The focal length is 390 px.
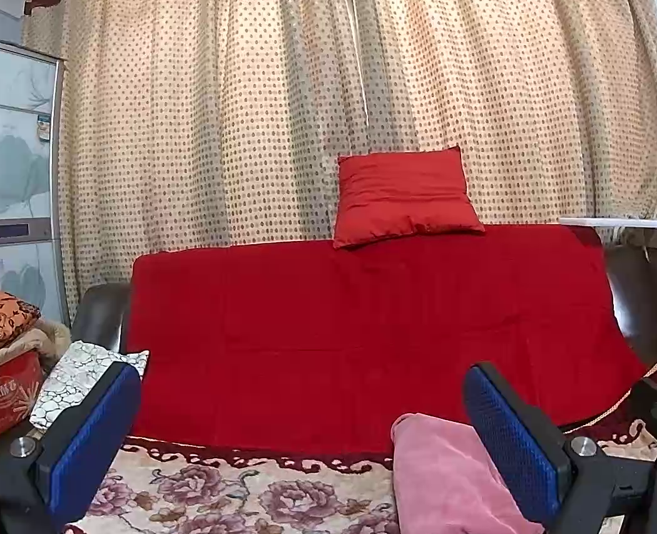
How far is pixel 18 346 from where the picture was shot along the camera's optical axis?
66.7 centimetres

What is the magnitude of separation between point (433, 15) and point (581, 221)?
2.794 ft

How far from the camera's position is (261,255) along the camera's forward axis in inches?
41.18

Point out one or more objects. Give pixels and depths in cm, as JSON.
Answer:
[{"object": "blanket", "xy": [238, 506], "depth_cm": 55.4}]

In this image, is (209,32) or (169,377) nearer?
(169,377)

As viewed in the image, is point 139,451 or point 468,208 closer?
point 139,451

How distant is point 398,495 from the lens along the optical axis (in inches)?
19.90

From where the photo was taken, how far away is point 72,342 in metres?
1.000

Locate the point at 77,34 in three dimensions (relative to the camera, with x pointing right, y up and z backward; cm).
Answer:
(-106.1, 99.9, -116.1)

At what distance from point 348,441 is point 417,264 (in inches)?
18.02

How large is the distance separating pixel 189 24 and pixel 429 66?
2.927ft

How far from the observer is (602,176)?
1.063 metres

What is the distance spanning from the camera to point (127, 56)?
3.802 ft

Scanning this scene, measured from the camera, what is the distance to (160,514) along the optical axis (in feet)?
1.705

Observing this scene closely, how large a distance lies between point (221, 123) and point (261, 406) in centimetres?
89.8

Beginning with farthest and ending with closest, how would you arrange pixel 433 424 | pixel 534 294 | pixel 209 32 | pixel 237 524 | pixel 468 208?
pixel 209 32 → pixel 468 208 → pixel 534 294 → pixel 433 424 → pixel 237 524

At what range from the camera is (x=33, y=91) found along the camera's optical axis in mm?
1028

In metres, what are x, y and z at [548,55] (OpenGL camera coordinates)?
(0.799, 0.734, -1.046)
